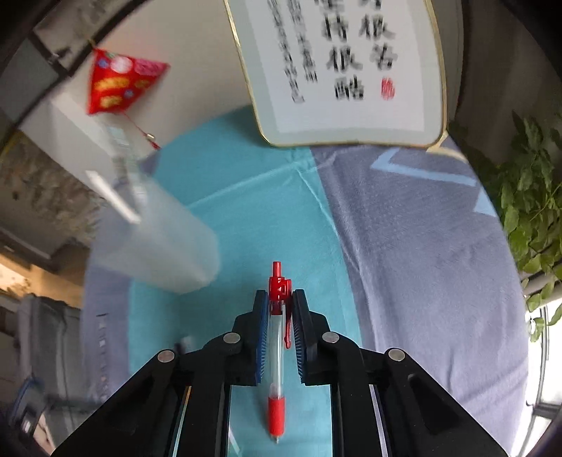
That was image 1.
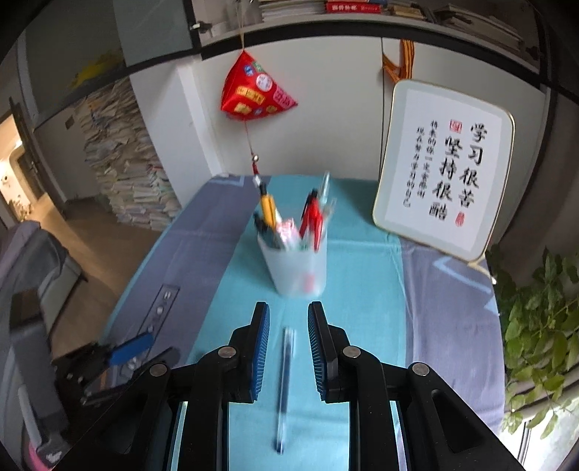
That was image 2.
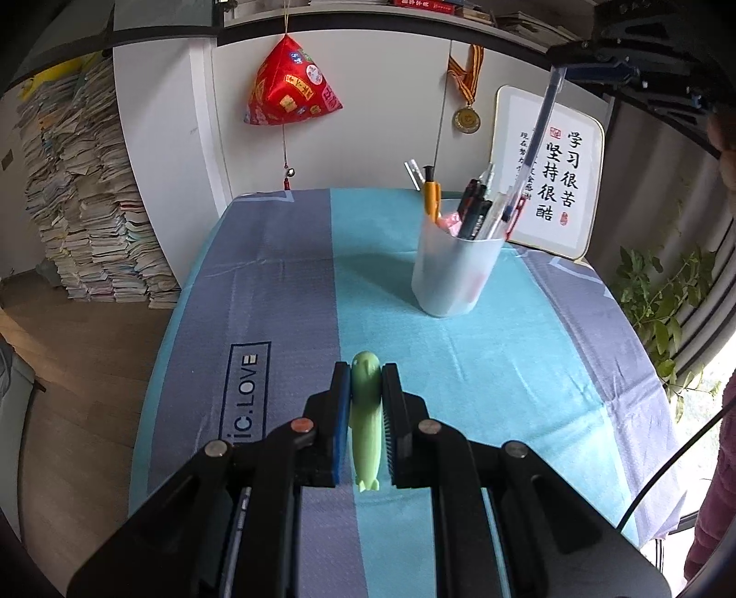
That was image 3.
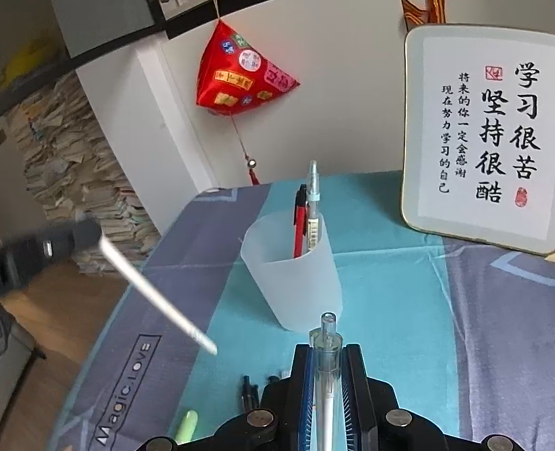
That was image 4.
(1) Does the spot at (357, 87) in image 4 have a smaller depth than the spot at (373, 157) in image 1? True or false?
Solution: false
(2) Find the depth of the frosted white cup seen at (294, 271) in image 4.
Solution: about 25.2 centimetres
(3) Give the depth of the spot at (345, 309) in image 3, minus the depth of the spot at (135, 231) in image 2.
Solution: -107.4 centimetres
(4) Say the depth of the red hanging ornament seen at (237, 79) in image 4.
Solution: about 55.4 centimetres
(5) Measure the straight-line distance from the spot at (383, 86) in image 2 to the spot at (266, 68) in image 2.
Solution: about 30.5 centimetres
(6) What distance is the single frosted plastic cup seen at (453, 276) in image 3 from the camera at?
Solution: about 23.4 centimetres
